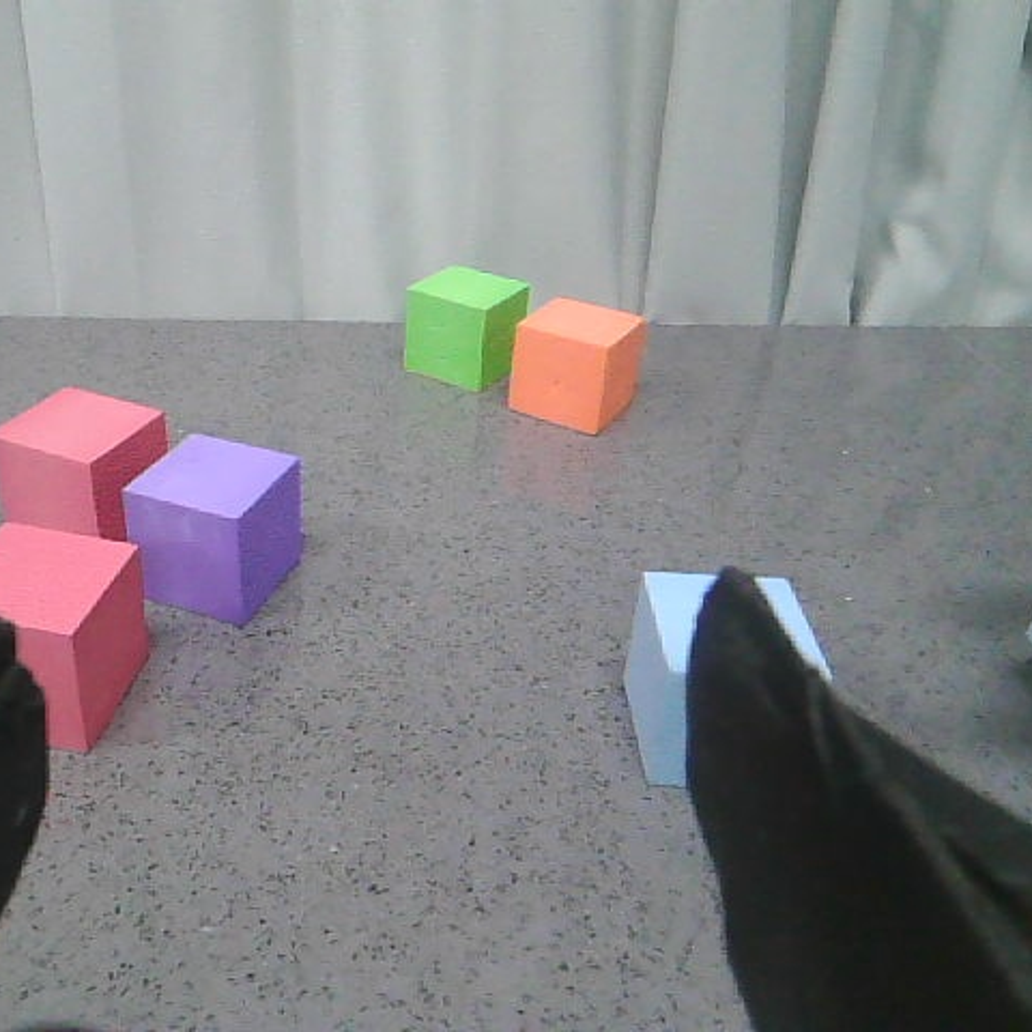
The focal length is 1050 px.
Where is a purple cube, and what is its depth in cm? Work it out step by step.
Position in the image: (213, 514)
Edge pixels: (193, 609), (230, 441)
Span in pixels = √((230 - 193)² + (609 - 441)²) = 172 px
True span ≈ 8.1 cm
Depth = focal length · true span / span in pixels = 1050 · 8.1 / 172 = 49.4 cm
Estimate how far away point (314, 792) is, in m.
0.402
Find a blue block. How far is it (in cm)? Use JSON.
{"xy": [674, 596], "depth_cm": 41.7}
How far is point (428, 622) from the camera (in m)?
0.491
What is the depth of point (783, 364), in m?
0.750
